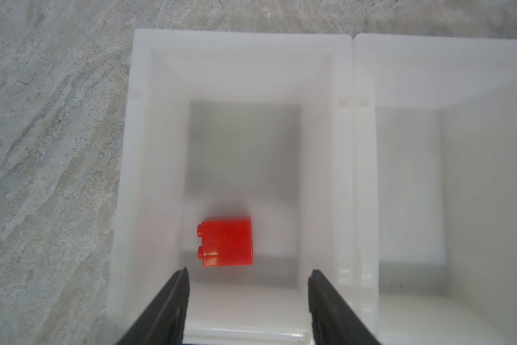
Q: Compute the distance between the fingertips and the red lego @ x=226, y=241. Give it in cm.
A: 7.2
